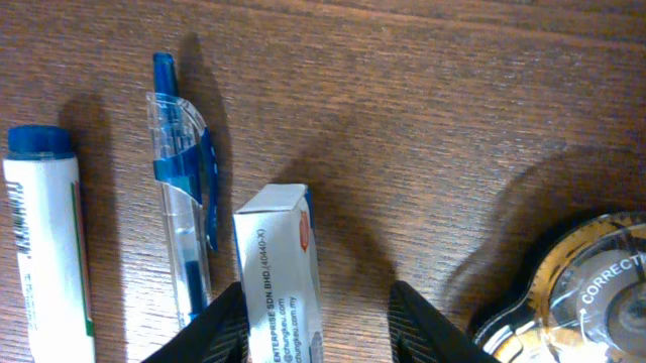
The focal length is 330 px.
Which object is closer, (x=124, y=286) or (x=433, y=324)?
(x=433, y=324)

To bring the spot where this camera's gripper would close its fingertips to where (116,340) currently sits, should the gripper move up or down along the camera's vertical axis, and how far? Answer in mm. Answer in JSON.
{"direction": "down", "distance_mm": 21}

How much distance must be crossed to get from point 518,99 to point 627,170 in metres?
0.035

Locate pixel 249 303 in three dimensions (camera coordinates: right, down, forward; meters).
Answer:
(-0.016, 0.026, 0.070)

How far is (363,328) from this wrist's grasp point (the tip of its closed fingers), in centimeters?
1.9

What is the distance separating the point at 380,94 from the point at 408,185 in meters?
0.027

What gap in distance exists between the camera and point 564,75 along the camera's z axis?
85 mm

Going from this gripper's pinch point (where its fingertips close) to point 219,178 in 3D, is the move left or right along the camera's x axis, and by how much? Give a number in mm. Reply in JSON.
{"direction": "left", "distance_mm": 30}

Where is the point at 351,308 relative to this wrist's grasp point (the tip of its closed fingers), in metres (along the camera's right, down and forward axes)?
(0.010, 0.005, 0.006)

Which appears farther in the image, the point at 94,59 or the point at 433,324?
the point at 94,59

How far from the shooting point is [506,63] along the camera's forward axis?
0.086 meters

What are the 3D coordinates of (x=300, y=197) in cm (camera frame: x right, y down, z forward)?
(-0.5, 0.3, 7.7)

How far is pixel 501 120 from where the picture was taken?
88 millimetres

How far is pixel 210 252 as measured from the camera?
0.102 meters

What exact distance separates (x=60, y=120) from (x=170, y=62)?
44 millimetres

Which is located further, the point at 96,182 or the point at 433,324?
the point at 96,182

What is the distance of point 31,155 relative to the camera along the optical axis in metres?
0.087

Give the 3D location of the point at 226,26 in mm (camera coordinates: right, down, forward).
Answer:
(-27, -43, 91)

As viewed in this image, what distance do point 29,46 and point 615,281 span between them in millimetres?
173

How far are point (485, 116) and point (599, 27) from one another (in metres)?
0.034

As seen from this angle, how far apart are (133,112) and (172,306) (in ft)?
0.206

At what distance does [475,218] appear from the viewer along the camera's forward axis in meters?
0.093

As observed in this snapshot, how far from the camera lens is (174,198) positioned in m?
0.090

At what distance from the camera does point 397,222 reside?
3.76 inches

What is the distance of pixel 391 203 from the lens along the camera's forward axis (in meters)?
0.095
